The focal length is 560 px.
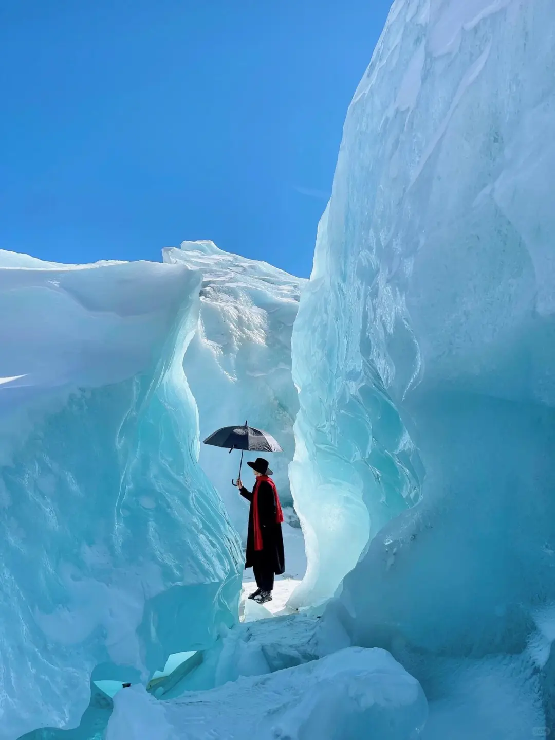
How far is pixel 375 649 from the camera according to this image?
7.14ft

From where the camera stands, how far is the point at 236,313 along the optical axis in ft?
37.7

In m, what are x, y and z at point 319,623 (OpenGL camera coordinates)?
(0.25, -1.50, -3.31)

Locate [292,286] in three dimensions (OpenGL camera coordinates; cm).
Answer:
(41, 225, -1505)

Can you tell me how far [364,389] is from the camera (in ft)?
13.1

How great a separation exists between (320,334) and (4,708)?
3809 millimetres

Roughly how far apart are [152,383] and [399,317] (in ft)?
4.97

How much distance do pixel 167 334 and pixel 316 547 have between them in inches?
122

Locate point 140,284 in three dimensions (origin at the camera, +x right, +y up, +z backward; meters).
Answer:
(-0.86, 0.54, -3.51)

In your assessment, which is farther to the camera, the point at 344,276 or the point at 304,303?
the point at 304,303

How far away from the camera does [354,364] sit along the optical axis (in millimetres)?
4191

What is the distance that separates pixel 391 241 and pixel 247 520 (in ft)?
23.7

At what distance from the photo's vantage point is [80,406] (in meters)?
2.82

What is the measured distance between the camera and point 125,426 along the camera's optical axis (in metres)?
3.10

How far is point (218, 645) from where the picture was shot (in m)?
3.32

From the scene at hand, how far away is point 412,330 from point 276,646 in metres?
1.88

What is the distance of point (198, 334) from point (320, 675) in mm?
8862

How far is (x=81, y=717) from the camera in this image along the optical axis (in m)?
2.54

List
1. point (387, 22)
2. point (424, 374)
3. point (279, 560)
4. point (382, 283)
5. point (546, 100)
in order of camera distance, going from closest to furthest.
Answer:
point (546, 100), point (424, 374), point (382, 283), point (387, 22), point (279, 560)

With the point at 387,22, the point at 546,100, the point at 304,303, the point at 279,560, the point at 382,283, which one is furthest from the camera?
the point at 304,303

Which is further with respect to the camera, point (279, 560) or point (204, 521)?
point (279, 560)

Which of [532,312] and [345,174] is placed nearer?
[532,312]

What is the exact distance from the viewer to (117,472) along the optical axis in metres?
2.98
